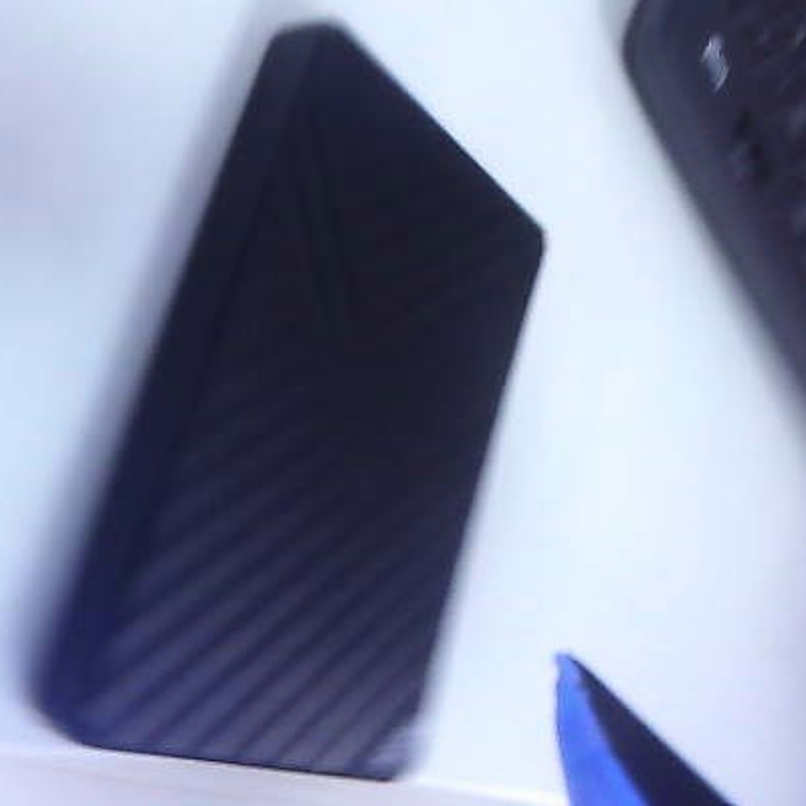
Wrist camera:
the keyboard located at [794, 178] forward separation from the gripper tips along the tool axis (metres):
0.207
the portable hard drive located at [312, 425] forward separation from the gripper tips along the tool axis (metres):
0.061
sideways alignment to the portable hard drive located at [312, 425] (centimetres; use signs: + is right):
+1.1
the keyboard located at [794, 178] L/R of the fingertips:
right
